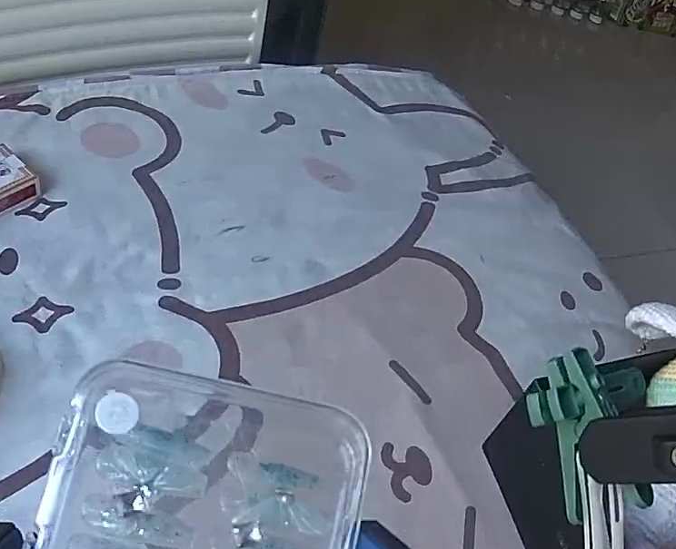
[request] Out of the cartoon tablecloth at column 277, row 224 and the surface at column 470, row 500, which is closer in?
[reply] surface at column 470, row 500
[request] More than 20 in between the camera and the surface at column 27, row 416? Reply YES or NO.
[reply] NO
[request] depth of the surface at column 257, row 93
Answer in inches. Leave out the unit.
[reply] 23.1
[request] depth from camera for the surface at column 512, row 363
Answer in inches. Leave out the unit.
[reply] 17.3
